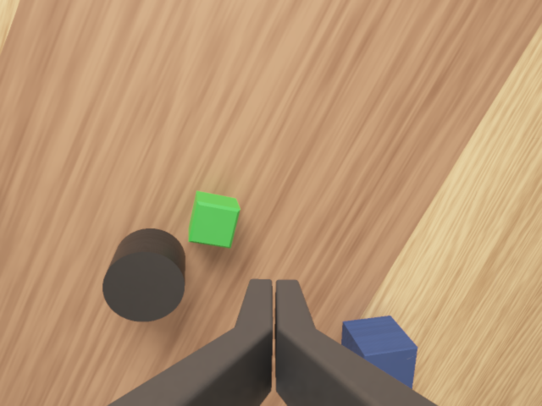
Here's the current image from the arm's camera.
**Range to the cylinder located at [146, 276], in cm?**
Approx. 19.7cm.

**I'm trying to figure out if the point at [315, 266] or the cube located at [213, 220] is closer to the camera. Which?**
The cube located at [213, 220].

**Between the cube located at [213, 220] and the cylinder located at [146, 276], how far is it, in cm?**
Approx. 4.5cm.

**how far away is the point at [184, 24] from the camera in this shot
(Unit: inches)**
Approx. 7.7in.

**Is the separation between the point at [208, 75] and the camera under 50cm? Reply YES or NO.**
YES.

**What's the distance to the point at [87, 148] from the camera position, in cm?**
Approx. 20.5cm.

